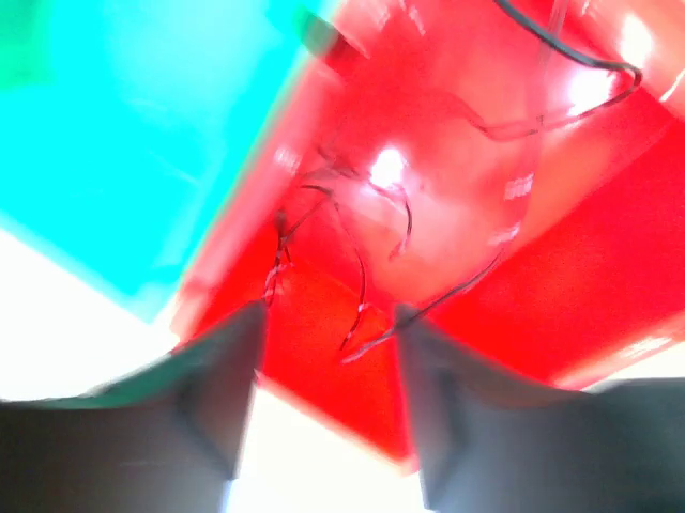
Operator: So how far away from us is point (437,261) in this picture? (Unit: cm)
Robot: 21.6
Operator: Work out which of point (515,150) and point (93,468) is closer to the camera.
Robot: point (93,468)
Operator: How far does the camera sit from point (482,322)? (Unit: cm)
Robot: 19.1
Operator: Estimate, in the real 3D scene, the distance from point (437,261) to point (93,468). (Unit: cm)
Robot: 19.4
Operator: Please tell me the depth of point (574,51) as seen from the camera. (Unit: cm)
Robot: 15.1
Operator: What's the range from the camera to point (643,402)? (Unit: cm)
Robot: 3.2
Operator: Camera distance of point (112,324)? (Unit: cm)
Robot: 31.5
